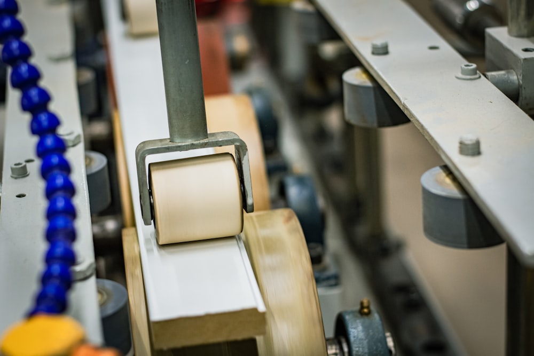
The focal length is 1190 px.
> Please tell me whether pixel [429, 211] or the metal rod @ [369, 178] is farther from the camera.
the metal rod @ [369, 178]
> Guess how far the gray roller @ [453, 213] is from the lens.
~88.0 centimetres
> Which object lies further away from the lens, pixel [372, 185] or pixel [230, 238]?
pixel [372, 185]
